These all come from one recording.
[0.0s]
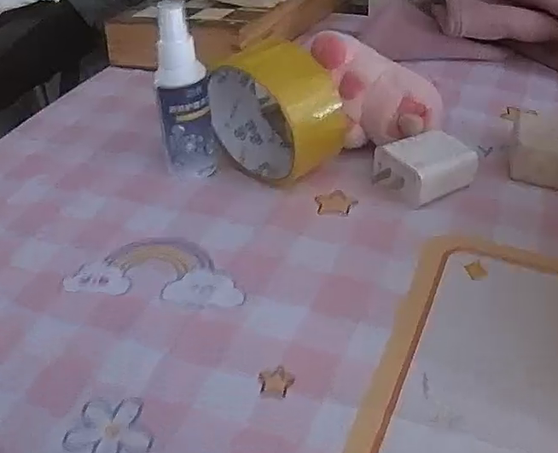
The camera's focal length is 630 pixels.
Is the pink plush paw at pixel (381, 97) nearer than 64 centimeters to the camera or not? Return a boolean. true
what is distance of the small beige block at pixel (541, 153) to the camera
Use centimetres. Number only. 38.8
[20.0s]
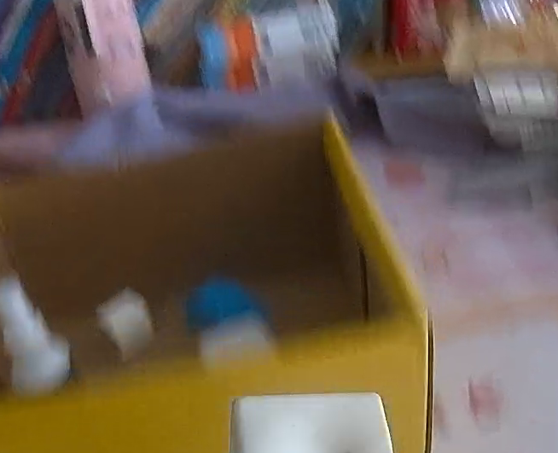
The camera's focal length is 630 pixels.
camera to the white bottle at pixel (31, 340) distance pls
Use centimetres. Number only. 28.9
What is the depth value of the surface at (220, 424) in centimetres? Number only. 23.5
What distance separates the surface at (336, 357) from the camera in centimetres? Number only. 22.5
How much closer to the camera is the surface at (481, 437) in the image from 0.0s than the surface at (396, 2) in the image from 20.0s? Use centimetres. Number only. 46.8
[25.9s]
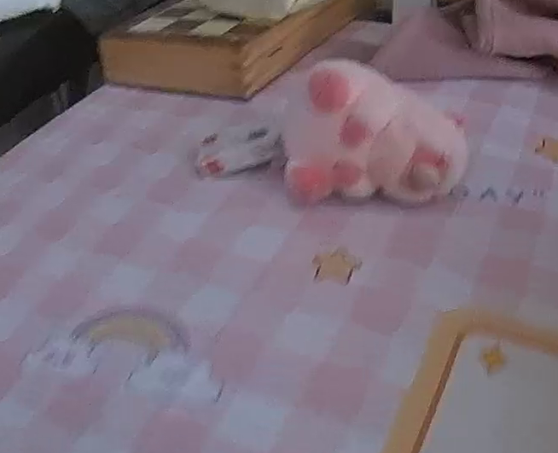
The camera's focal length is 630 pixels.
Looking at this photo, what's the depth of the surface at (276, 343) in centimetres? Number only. 29.2
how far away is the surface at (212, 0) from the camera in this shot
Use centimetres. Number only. 51.3
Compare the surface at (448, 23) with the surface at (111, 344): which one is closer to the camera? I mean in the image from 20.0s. surface at (111, 344)
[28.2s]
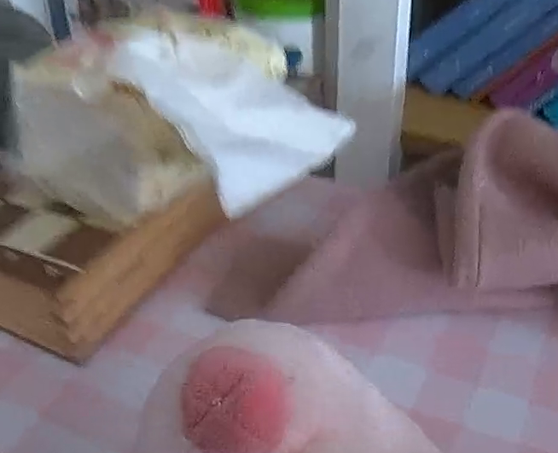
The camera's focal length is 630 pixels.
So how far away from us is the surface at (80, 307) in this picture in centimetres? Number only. 29.1
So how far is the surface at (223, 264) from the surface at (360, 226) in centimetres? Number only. 8.8
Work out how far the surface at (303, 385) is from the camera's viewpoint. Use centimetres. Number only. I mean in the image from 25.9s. 27.2
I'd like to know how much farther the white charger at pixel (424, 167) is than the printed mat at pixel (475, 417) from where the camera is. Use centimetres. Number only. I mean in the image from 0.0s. 11.4
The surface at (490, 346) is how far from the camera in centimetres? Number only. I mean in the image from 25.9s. 28.1
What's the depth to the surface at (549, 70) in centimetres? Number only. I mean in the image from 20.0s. 51.3
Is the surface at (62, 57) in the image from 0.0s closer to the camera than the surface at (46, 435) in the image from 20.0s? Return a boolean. false
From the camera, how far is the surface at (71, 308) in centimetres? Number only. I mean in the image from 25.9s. 32.3
